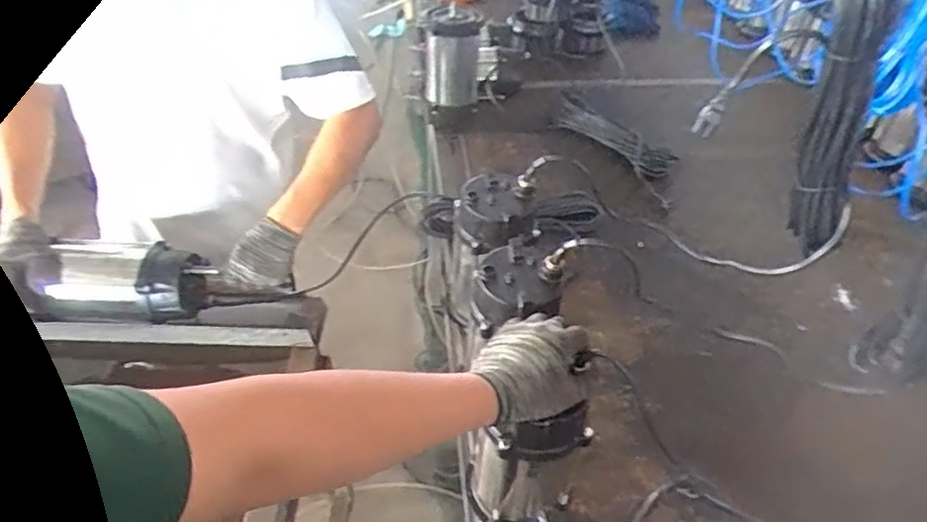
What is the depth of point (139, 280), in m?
0.985
